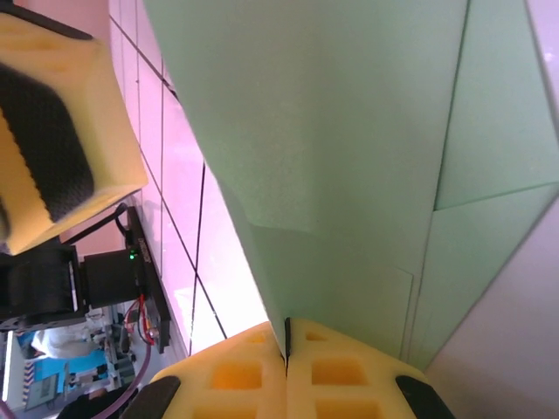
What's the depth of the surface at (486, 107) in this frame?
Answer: 58 millimeters
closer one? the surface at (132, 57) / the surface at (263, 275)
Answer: the surface at (263, 275)
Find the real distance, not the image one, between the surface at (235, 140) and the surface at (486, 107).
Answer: 50 millimeters
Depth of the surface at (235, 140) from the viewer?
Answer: 79 millimeters
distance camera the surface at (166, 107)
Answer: 252 millimeters
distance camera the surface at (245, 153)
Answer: 80 millimeters
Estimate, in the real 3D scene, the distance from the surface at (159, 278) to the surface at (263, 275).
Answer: 320 millimeters
